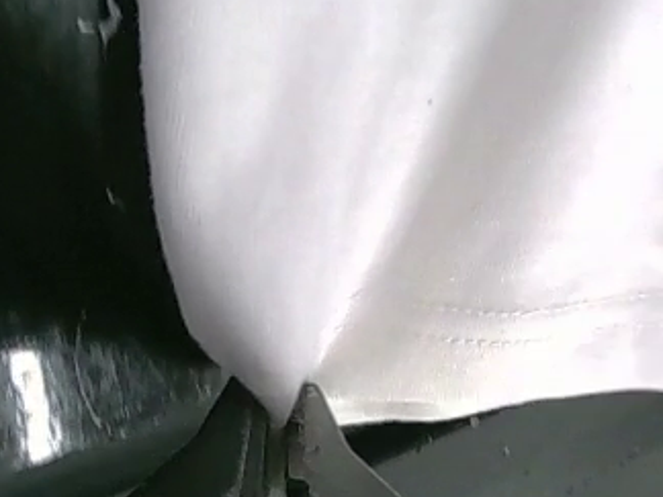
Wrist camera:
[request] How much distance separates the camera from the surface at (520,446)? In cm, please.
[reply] about 24.3cm
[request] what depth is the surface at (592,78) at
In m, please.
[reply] about 0.132m
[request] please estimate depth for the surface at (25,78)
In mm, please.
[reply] about 102mm
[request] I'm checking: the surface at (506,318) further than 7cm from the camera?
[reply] yes
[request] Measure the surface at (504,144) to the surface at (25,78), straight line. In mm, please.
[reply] about 73mm
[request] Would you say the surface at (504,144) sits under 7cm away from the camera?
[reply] no
